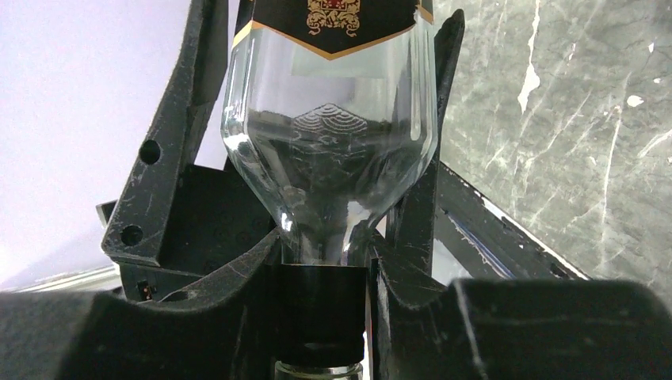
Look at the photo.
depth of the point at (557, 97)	245 millimeters
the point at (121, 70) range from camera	634 millimeters
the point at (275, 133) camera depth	95 millimeters
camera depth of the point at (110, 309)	33 millimeters
